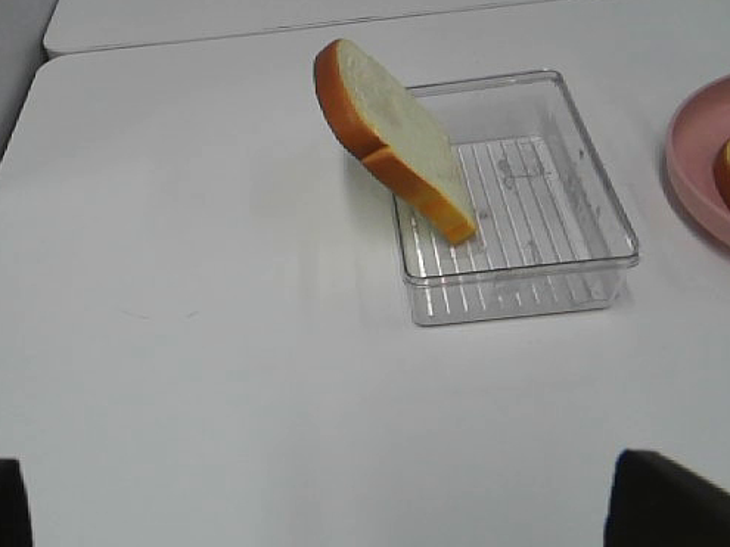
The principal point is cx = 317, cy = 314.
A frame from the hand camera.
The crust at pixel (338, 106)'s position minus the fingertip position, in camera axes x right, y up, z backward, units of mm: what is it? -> (12, 151, -298)
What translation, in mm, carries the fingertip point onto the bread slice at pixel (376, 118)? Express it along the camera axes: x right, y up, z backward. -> (35, 148, -313)
